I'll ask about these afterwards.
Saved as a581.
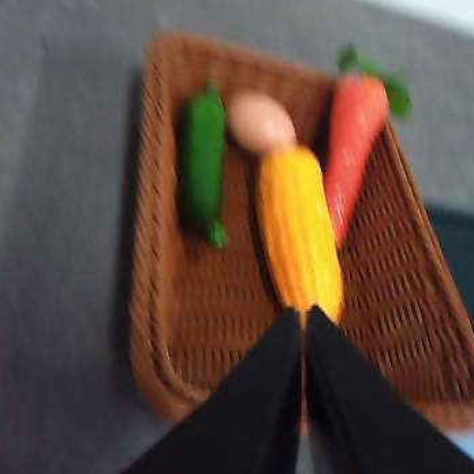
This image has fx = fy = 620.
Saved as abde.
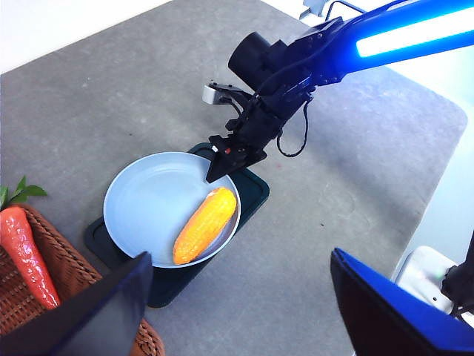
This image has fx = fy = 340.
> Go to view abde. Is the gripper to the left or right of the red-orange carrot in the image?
right
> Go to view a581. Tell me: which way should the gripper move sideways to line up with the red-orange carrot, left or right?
right
